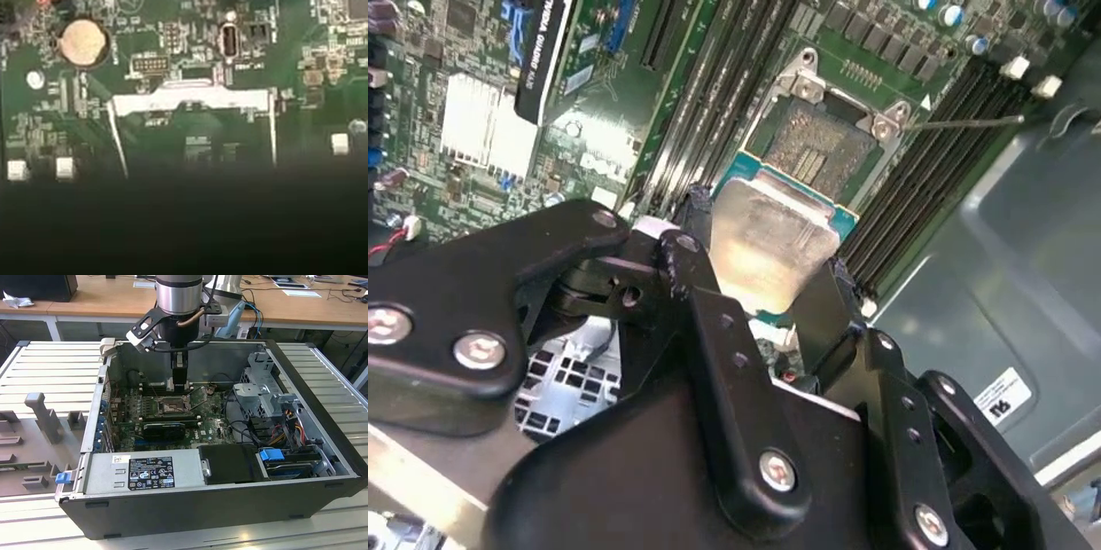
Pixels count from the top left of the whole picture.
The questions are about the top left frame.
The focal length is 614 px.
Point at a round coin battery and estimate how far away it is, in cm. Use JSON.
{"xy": [84, 42], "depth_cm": 26.5}
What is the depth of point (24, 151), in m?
0.269
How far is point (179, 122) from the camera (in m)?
0.269
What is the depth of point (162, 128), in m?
0.269
